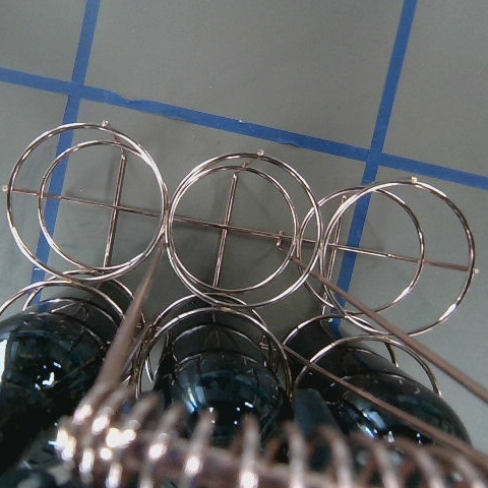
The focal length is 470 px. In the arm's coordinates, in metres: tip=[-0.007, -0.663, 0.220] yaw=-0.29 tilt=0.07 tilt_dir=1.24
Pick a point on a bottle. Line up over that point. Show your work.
Bottle: at (353, 363)
Where the gripper would land: (210, 310)
Error right in the image ≈ 0.078 m
Error up in the image ≈ -0.013 m
Image right, in the arm's axes = (cos(yaw), sin(yaw)) = (cos(-0.29), sin(-0.29)) = (0.958, -0.286)
Image up, in the arm's axes = (-sin(yaw), cos(yaw)) = (0.286, 0.958)
Move = error right * image right + error up * image up = 0.078 * (0.958, -0.286) + (-0.013) * (0.286, 0.958) = (0.071, -0.035) m
Goal = tip + move = (-0.007, -0.663) + (0.071, -0.035) = (0.064, -0.698) m
Length of the move = sqrt(0.071^2 + (-0.035)^2) = 0.079 m
Lined up to begin with (within 0.02 m)? 0.079 >= 0.02, so no
